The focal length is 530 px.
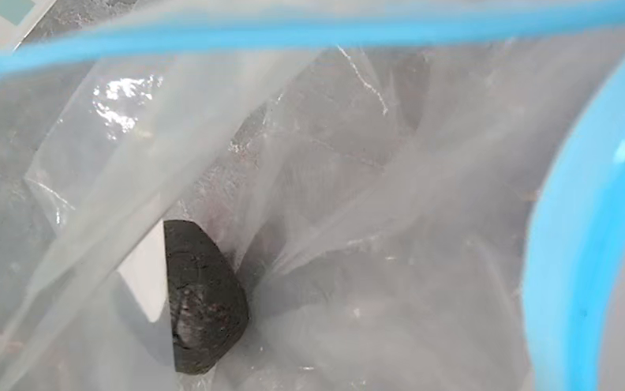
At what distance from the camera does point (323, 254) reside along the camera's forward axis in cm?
26.2

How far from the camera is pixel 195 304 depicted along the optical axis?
0.251 meters

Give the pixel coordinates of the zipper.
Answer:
(233, 29)

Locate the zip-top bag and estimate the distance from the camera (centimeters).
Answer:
[396,128], 26.5 centimeters

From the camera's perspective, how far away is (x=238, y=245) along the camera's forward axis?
28.9cm

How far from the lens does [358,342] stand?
24.0 centimetres

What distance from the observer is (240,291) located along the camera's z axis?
10.57 inches
